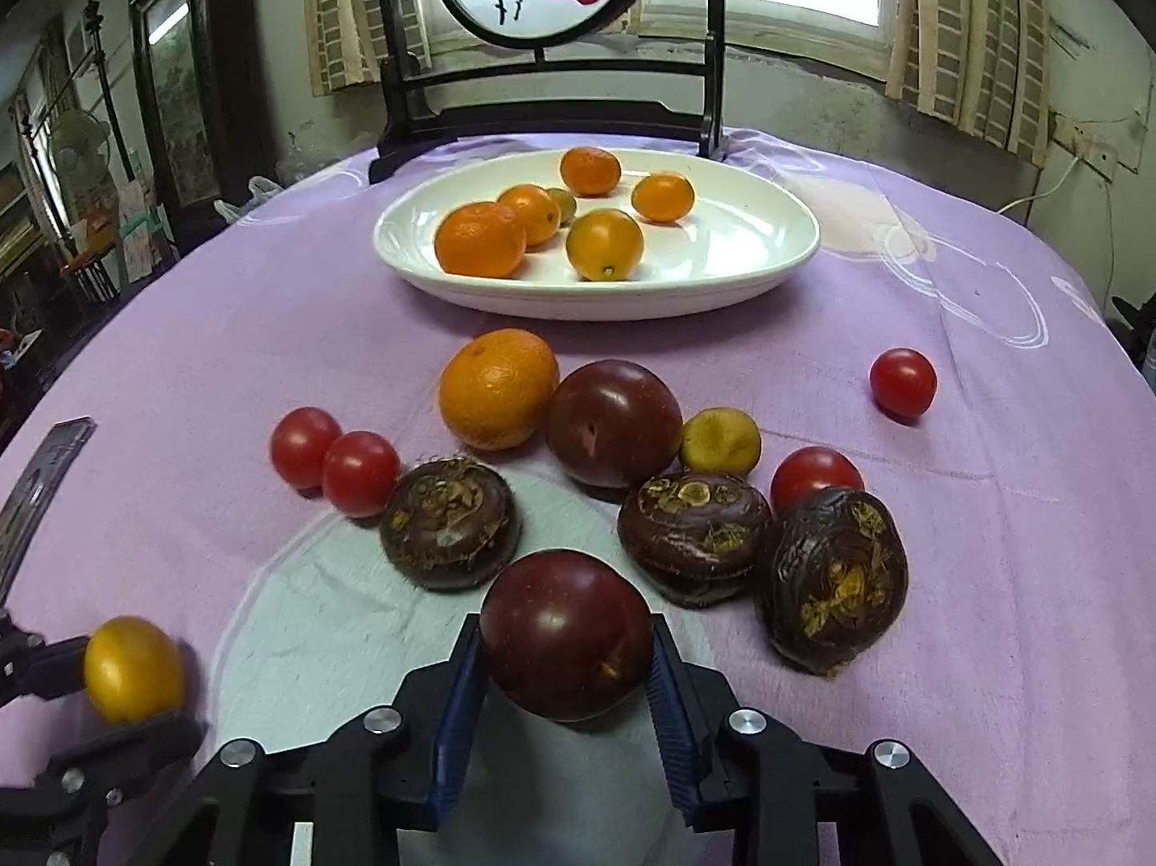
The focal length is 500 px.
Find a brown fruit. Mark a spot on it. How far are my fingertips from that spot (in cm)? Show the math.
Where the fingertips would meet: pixel (570, 640), depth ≈ 12.9 cm
Brown fruit: pixel (565, 631), depth ≈ 9.8 cm
Ahead = object depth - fingertip depth = 9.8 - 12.9 = -3.1 cm
Right of the fingertips ≈ -0.1 cm
Down from the fingertips ≈ -1.1 cm
Straight-line distance = √(ahead² + right² + down²) = √((-3.1)² + (-0.1)² + (-1.1)²) = 3.3 cm
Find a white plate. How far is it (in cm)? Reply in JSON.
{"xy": [749, 232], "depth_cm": 25.9}
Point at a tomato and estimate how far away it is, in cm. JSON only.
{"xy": [360, 468], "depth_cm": 14.4}
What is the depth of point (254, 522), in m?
0.161
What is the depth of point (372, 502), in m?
0.147
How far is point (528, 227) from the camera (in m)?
0.236
